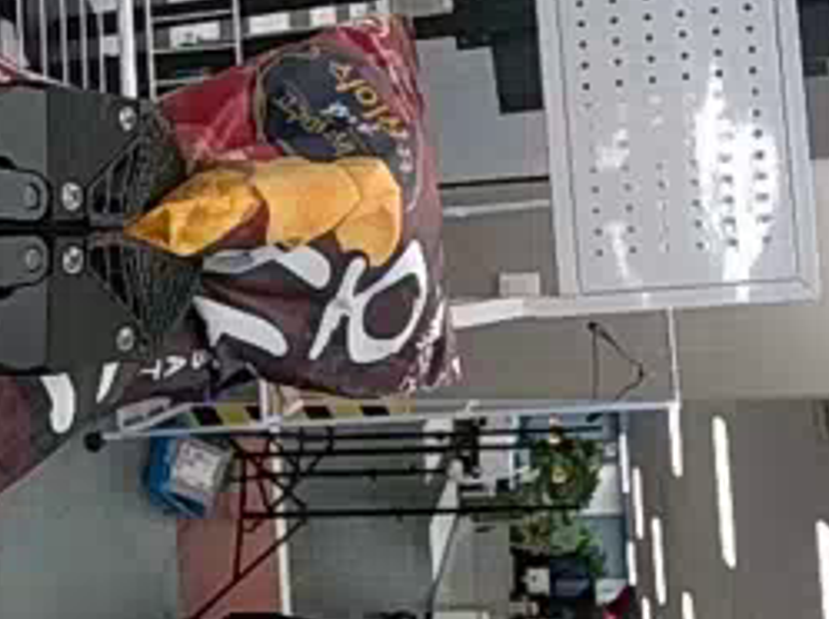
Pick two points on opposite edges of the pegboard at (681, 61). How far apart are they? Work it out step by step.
True span ≈ 19.4 cm
Edge pixels: (543, 73), (798, 52)
Span in the image = √((798 - 543)² + (73 - 52)²) = 256 px
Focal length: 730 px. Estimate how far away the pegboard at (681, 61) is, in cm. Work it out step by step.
Distance from the camera = focal length · true span / span in the image = 730 · 19.4 / 256 = 55.3 cm
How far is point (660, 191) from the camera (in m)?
0.548
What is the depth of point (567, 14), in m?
0.566
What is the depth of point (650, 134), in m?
0.552
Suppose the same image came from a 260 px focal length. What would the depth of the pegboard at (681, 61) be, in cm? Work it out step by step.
Distance from the camera = focal length · true span / span in the image = 260 · 19.4 / 256 = 19.7 cm
